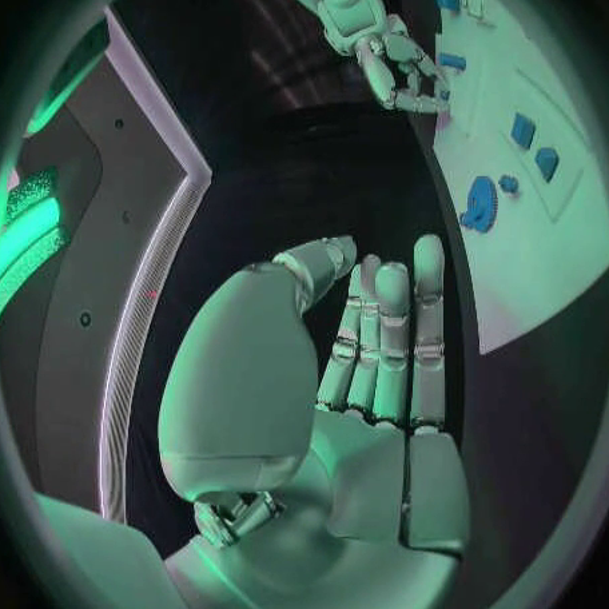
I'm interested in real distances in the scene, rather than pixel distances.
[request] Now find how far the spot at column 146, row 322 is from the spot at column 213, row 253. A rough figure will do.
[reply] Roughly 0.74 metres.
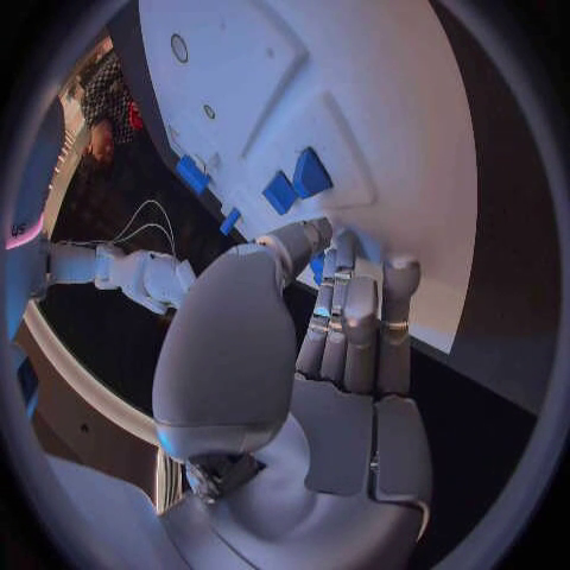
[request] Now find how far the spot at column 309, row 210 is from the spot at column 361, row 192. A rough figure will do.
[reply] Roughly 0.05 metres.
